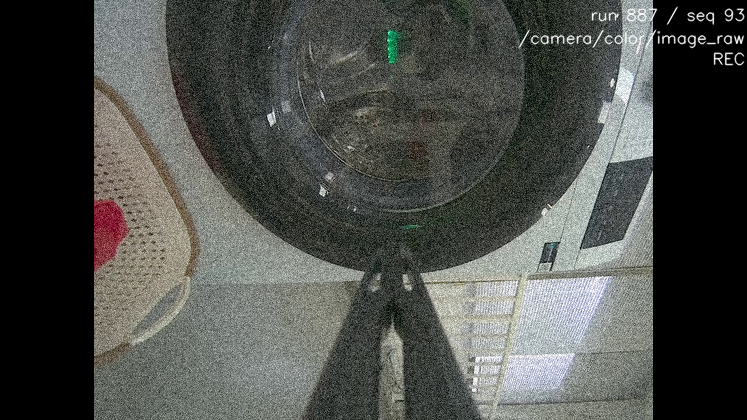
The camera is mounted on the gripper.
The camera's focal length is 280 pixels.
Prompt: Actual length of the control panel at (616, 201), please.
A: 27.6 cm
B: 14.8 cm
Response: B: 14.8 cm

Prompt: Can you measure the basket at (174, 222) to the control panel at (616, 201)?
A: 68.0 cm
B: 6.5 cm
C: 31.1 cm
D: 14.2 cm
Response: A: 68.0 cm

